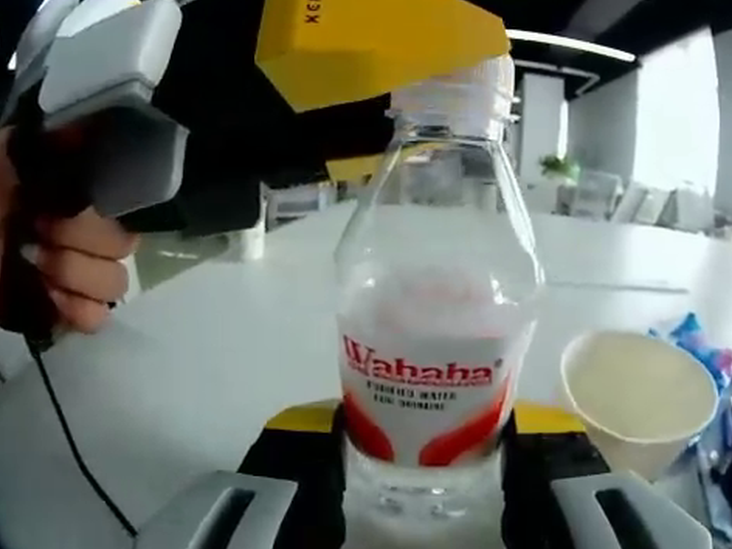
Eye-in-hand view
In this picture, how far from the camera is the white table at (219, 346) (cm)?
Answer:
Approximately 25.5 cm
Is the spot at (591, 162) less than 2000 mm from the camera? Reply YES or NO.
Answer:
NO
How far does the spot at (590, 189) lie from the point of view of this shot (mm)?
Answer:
Approximately 2434 mm
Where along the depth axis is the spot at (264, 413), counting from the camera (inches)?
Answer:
Approximately 7.4 in
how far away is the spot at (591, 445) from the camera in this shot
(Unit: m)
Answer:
Approximately 0.063 m
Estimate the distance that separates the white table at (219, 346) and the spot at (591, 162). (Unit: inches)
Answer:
Approximately 212.8 in
